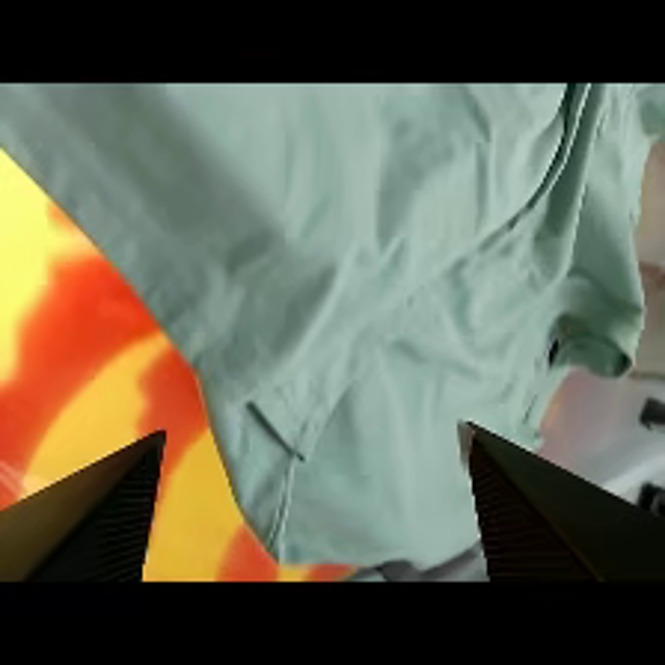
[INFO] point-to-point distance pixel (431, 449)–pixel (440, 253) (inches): 5.5
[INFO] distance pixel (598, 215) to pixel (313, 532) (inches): 13.1
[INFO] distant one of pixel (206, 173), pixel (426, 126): pixel (426, 126)
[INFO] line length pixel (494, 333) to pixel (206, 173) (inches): 11.0
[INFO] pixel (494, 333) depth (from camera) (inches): 19.5
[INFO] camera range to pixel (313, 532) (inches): 16.1
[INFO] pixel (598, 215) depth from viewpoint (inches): 21.6
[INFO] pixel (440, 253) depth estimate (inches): 16.2
